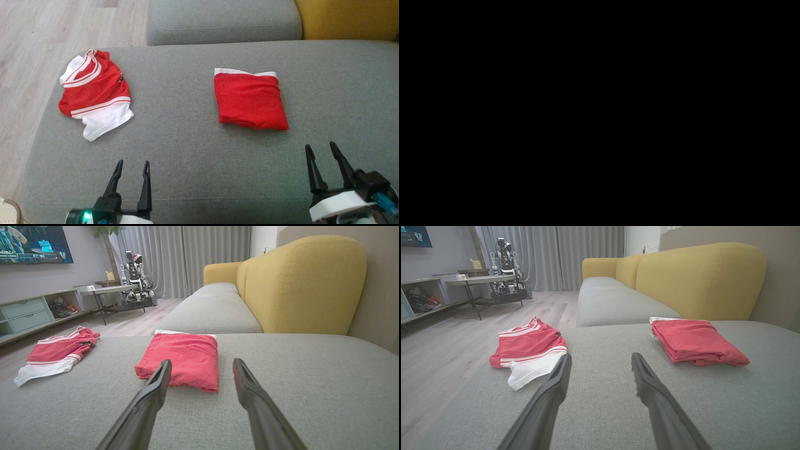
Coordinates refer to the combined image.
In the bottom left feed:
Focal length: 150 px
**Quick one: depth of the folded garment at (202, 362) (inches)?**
11.1 in

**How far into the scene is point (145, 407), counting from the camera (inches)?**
2.8 in

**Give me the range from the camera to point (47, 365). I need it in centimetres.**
41.3 cm

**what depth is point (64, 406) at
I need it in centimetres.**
28.6 cm

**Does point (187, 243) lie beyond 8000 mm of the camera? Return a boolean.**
false

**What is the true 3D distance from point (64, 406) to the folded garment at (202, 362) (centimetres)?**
27.8 cm

